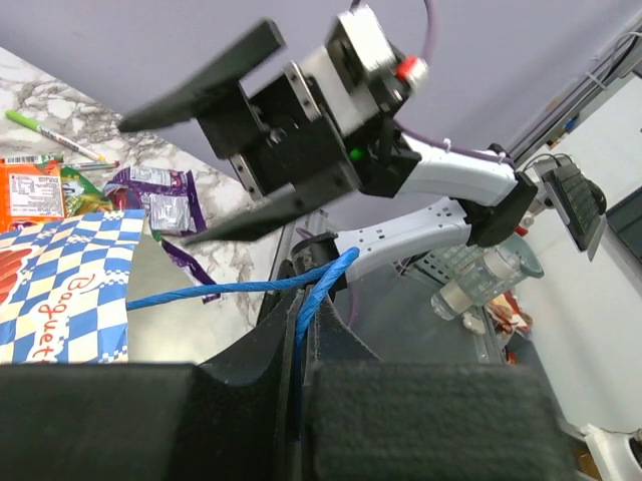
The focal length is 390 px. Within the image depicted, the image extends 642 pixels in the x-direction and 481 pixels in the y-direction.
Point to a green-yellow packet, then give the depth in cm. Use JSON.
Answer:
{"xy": [80, 185], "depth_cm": 52.8}

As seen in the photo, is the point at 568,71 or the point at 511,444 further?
the point at 568,71

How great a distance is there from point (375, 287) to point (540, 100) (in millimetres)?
460

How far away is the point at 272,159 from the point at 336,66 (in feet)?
0.283

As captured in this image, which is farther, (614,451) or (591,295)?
(591,295)

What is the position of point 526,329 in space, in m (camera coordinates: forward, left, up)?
(2.595, -1.339, -0.555)

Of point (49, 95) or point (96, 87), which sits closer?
point (49, 95)

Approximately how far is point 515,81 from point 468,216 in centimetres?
30.2

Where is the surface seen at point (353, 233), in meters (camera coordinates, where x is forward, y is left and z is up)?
(0.578, -0.042, 0.017)

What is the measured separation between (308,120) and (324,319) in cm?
21.8

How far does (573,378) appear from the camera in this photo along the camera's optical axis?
7.256 feet

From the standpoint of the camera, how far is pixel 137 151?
27.15 inches

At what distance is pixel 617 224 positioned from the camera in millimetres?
2383

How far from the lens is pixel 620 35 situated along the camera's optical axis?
607 millimetres

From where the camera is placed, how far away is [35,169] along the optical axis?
1.543 feet

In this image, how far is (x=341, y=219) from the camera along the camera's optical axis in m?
0.893

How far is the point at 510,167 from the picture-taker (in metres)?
0.519

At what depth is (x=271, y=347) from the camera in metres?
0.086
